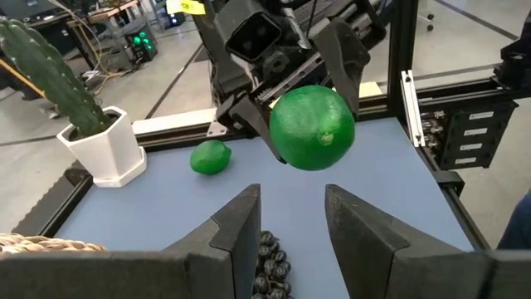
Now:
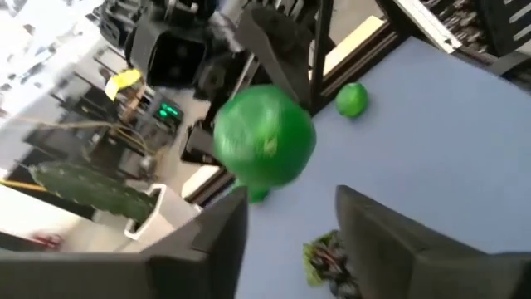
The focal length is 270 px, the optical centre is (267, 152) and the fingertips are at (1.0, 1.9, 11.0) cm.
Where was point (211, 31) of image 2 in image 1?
[289, 24]
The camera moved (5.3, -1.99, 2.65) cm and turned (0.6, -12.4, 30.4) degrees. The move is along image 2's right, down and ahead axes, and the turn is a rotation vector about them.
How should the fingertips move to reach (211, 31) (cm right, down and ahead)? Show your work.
Match in image 1: (289, 24)
Lens distortion: small
Corrected for the turn = (289, 24) rotated by (-0.6, 12.4, -30.4) degrees = (277, 17)
Shift in x = 277 - 211 = 66 px
Pixels from centre = 277 - 267 = 10 px
Depth = (focal length * move right - pixels from centre * move ahead) / shift = (270 * 5.3 - 10 * 2.65) / 66 = (1431 - 26.5) / 66 = 1404.5 / 66 = 21.3 cm
Right of the camera = (x - centre x) * depth / focal length = (211 - 267) * 21.3 / 270 = -4.4 cm
Down from the camera = (y - centre y) * depth / focal length = (31 - 152) * 21.3 / 270 = -9.5 cm
From the fingertips = (right, down, depth) - fingertips = (-4.4, -9.5, 21.3) - (1.0, 1.9, 11.0) = (-5.4, -11.4, 10.3) cm
Between the fingers? no
